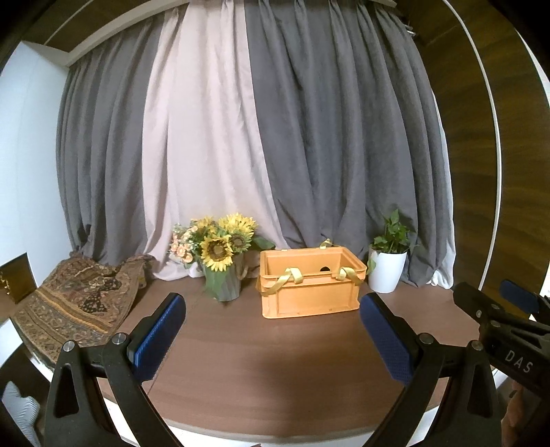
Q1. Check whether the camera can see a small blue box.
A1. No.

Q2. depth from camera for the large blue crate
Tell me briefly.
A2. This photo doesn't show any large blue crate.

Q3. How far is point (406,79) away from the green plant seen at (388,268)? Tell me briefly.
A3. Somewhere around 0.666 m.

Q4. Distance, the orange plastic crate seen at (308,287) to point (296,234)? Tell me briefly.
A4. Straight line: 0.307 m.

